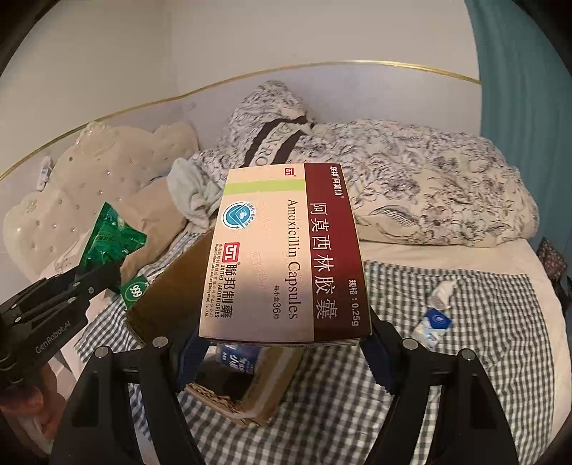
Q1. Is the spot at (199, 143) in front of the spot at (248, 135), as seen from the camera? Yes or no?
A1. No

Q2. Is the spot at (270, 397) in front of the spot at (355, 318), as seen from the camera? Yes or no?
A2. No

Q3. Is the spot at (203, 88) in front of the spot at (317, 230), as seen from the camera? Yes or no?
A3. No

